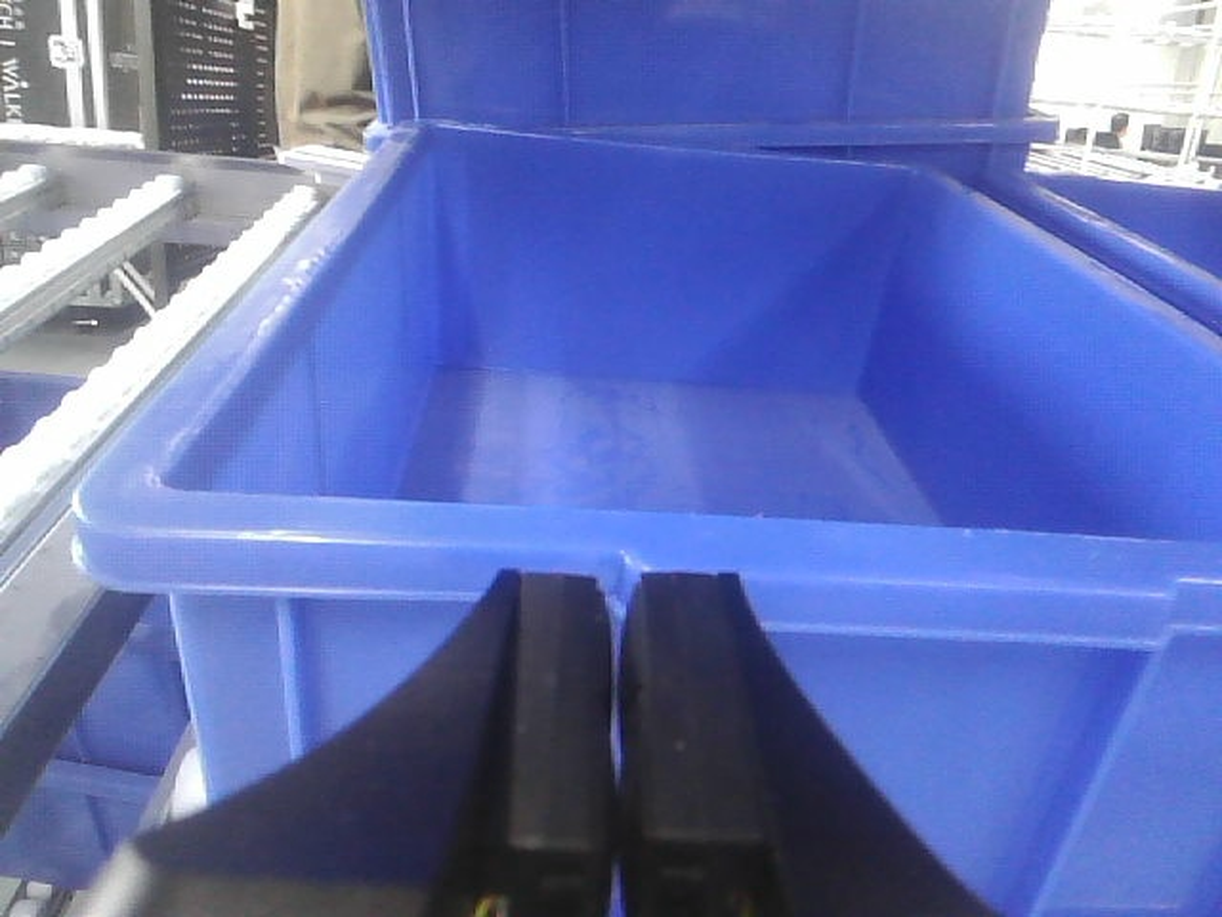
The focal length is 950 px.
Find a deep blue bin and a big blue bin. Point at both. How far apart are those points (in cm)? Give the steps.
Deep blue bin: pixel (913, 81), depth ≈ 62.4 cm
Big blue bin: pixel (837, 383), depth ≈ 66.1 cm
Difference in the image plane ≈ 20.0 cm
Depth difference = 66.1 - 62.4 = 3.7 cm
Total distance = sqrt(difference in the image plane^2 + depth difference^2) = sqrt(20.0^2 + 3.7^2) = 20.3 cm
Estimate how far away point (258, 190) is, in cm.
103.4
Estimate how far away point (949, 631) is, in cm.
20.0
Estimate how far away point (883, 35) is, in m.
0.614
